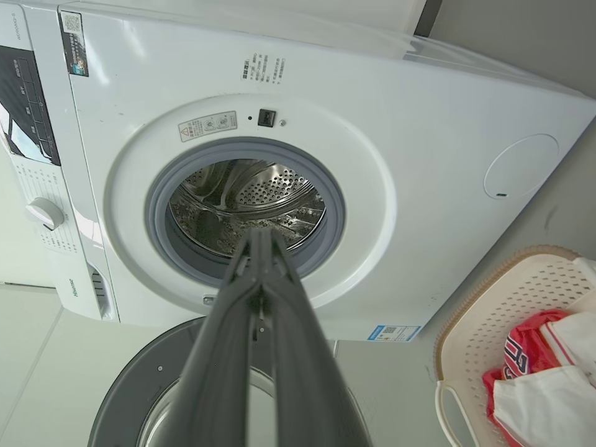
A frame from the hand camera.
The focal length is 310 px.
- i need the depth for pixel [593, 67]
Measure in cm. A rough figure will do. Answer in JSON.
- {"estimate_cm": 49}
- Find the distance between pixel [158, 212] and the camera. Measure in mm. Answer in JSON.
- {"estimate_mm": 484}
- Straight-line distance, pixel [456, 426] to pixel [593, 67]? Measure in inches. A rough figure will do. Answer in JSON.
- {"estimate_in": 23}
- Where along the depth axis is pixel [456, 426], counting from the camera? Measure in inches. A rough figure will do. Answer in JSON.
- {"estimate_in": 19}
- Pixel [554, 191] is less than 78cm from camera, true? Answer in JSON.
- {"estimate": true}
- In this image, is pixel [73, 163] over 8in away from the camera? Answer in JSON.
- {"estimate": true}
